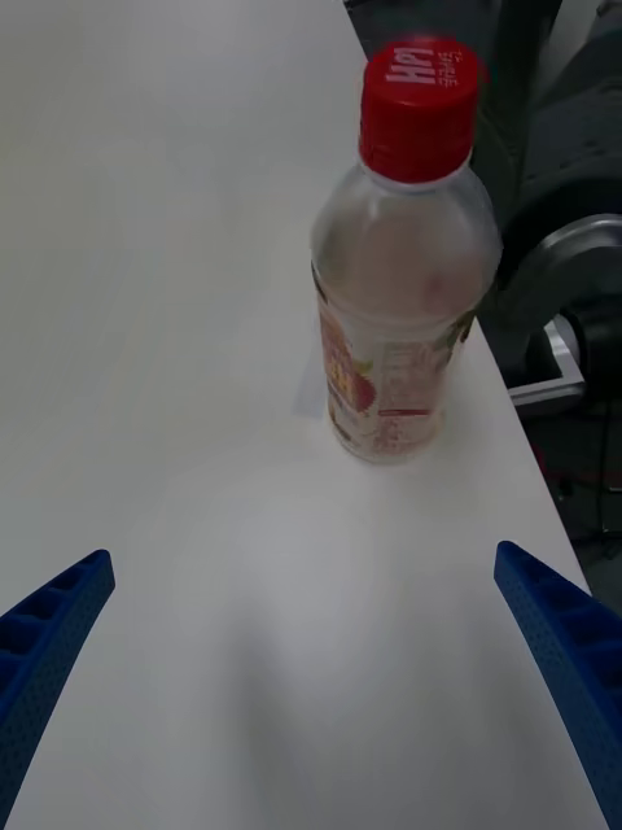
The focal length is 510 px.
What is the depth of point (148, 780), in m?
0.250
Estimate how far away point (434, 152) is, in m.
0.138
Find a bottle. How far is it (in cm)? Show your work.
Position in the image: (407, 254)
Edge pixels: (312, 259), (498, 238)
Span in the image = √((498 − 312)² + (259 − 238)²) = 187 px
Actual span ≈ 6.5 cm
Depth = focal length × actual span ÷ span in the image = 510 × 6.5 ÷ 187 = 17.7 cm
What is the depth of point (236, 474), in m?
0.309
